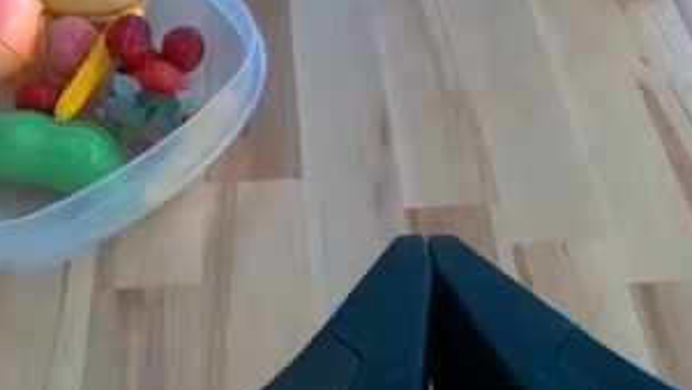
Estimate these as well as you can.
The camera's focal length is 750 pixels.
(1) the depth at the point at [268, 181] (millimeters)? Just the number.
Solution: 335
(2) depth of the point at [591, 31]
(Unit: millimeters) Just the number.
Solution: 400
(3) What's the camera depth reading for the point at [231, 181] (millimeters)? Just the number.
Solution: 334
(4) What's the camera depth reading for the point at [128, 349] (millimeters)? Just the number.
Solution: 290
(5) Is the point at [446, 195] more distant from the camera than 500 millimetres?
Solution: No
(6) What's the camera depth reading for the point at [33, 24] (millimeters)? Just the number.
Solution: 326
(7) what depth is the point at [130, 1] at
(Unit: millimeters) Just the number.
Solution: 342
